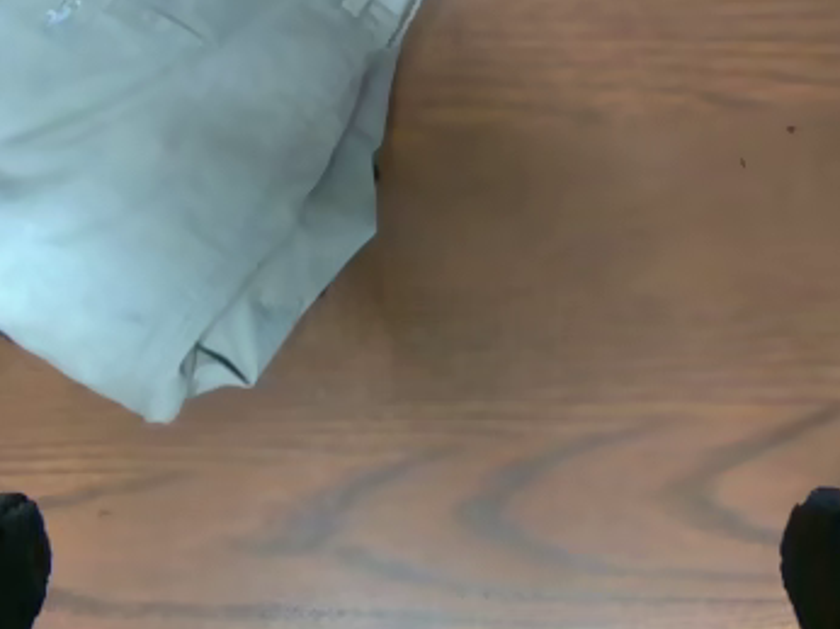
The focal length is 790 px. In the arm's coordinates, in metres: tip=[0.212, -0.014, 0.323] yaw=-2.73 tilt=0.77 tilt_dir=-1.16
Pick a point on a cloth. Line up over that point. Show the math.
Cloth: pixel (64, 122)
Spot straight below the gripper: (417, 512)
Gap right in the image ~ -0.155 m
Gap up in the image ~ 0.160 m
Image right, in the arm's axes = (cos(yaw), sin(yaw)) = (cos(-2.73), sin(-2.73)) = (-0.916, -0.400)
Image up, in the arm's axes = (-sin(yaw), cos(yaw)) = (0.400, -0.916)
Move = gap right * image right + gap up * image up = -0.155 * (-0.916, -0.400) + 0.160 * (0.400, -0.916) = (0.206, -0.085) m
Target = tip + move = (0.212, -0.014) + (0.206, -0.085) = (0.418, -0.099) m
Length of the move = sqrt(0.206**2 + (-0.085)**2) = 0.223 m
Lined up to begin with (within 0.02 m)? 0.223 >= 0.02, so no
